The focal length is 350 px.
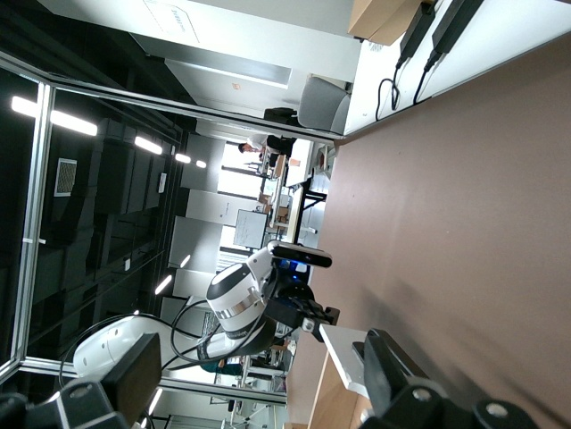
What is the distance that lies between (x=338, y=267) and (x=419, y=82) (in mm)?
604

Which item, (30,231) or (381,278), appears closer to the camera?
(381,278)

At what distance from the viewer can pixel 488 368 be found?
0.394m

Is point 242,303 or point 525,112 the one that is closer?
point 525,112

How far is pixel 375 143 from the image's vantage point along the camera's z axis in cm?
96.1

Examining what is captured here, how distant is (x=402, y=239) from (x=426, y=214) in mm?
89

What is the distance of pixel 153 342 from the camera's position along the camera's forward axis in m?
0.144

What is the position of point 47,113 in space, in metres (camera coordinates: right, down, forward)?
(-0.959, -0.410, 1.365)

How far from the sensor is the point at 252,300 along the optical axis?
0.653 meters

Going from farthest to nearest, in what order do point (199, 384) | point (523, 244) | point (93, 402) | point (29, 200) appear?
point (199, 384) → point (29, 200) → point (523, 244) → point (93, 402)

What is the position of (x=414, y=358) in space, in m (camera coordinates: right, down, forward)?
(0.205, 0.231, 0.556)

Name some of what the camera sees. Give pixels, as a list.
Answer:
- panel (343, 362)

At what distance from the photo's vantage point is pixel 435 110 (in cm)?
64.0

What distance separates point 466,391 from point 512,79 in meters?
0.399

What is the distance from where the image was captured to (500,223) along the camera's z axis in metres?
0.416

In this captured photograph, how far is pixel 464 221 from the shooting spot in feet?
1.609

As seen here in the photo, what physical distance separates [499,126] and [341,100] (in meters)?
1.764

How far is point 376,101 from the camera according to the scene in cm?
104.1
